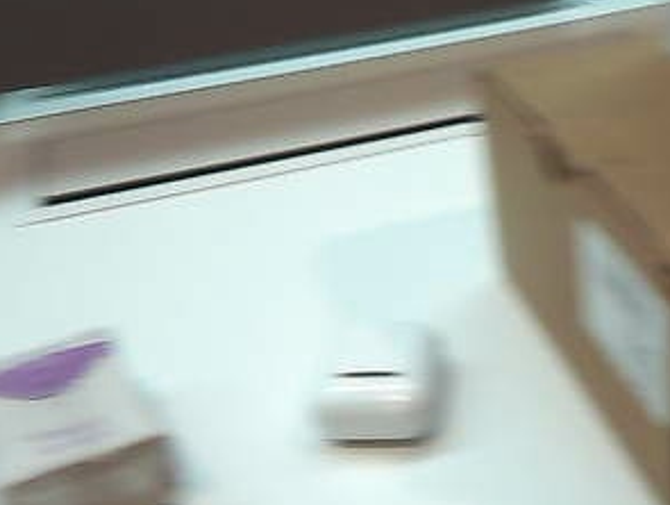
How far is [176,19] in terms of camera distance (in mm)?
649

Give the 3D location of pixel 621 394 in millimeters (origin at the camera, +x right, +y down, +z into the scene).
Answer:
(89, 44, 312)

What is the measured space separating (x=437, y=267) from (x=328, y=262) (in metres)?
0.051

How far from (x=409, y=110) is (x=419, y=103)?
0.039 ft

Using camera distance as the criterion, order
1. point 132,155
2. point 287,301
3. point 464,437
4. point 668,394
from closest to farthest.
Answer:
point 668,394, point 464,437, point 287,301, point 132,155

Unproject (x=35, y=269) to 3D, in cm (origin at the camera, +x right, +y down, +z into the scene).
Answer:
(-13.6, 0.8, 50.0)

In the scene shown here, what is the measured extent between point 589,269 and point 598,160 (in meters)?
0.035

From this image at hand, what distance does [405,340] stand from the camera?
365 mm

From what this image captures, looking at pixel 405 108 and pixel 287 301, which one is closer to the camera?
pixel 287 301

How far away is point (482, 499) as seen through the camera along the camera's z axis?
31.7cm

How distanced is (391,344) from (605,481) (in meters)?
0.090

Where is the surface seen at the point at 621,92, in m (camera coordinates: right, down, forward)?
(0.097, -0.055, 0.346)

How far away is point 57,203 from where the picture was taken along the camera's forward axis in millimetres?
562

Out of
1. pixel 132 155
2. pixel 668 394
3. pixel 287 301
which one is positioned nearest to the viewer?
pixel 668 394

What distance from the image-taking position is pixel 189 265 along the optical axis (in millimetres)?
482

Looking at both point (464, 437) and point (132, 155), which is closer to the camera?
point (464, 437)

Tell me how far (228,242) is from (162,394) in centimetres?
11.5

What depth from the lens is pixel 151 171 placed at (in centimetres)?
58.1

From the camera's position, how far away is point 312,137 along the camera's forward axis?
59.3 cm

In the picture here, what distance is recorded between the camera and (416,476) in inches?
13.06

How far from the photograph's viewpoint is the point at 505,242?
0.414 m

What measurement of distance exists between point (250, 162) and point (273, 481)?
263mm

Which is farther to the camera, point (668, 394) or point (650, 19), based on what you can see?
point (650, 19)
